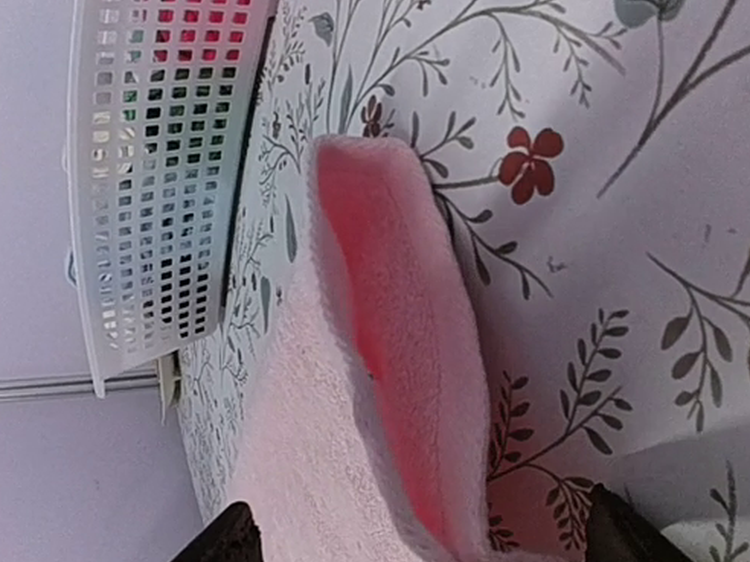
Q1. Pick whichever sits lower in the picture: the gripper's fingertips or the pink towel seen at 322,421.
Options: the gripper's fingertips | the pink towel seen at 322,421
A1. the gripper's fingertips

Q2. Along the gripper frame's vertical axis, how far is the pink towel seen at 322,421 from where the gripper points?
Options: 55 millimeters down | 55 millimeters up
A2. 55 millimeters down

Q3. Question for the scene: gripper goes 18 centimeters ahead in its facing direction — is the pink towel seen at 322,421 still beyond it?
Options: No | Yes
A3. No

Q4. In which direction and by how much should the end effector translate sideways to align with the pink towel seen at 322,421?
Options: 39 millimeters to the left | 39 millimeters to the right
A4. 39 millimeters to the left

